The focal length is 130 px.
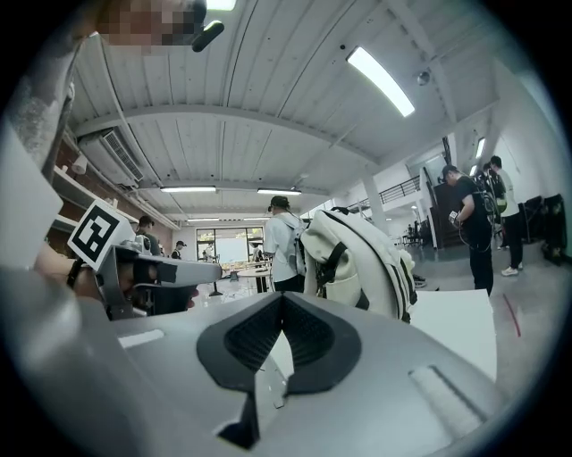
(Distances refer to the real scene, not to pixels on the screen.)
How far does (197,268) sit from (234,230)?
4831mm

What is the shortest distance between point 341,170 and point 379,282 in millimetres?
3618

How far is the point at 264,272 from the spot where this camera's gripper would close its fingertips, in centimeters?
198.8

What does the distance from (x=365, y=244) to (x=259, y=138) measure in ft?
7.842

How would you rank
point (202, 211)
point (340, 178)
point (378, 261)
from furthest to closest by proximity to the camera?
point (202, 211) > point (340, 178) > point (378, 261)

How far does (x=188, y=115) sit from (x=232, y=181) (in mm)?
2015

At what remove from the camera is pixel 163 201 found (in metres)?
3.322

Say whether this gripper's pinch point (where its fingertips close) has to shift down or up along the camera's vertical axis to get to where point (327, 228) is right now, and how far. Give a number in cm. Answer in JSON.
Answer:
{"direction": "up", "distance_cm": 4.8}

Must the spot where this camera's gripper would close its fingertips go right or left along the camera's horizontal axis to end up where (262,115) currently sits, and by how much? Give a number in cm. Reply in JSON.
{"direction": "left", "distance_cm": 29.2}

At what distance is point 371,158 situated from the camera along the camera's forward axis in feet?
8.527

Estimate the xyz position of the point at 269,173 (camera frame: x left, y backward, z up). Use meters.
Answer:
(0.353, -3.098, 1.286)

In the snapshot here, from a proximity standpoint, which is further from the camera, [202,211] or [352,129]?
[202,211]

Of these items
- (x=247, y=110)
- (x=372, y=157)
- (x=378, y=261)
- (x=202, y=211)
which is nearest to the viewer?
(x=378, y=261)

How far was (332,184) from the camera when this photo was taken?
3932 millimetres

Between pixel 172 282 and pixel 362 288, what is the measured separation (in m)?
0.322

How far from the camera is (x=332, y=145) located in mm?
2036

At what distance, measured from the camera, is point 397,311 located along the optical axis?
23.3 cm

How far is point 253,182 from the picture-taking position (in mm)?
3359

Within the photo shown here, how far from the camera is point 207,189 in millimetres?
2642

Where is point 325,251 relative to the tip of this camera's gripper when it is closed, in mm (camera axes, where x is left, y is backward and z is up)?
(-118, -243, -12)

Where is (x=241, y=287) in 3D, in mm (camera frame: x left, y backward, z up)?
(1295, -3818, -1861)

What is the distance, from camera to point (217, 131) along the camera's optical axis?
1.718 metres

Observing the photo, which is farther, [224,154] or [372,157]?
[372,157]

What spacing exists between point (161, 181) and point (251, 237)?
315.8 cm

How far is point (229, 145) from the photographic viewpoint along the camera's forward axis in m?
2.066

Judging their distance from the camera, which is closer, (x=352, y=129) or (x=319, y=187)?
(x=352, y=129)

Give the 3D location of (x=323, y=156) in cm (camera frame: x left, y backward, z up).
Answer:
(-85.8, -265.4, 152.2)
